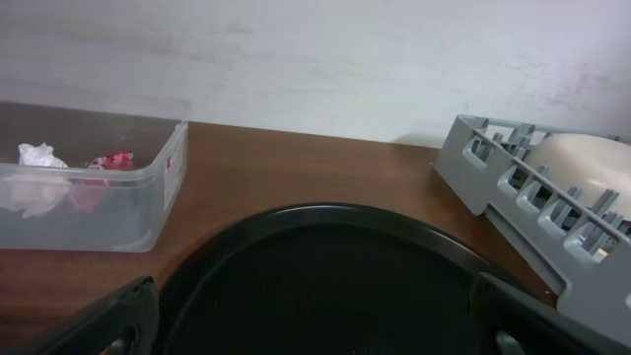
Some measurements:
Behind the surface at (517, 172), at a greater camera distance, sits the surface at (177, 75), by 11 centimeters.
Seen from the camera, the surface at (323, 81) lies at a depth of 58 centimeters.
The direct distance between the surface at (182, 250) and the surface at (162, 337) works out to 10 centimeters.
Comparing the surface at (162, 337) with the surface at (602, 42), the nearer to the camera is the surface at (162, 337).
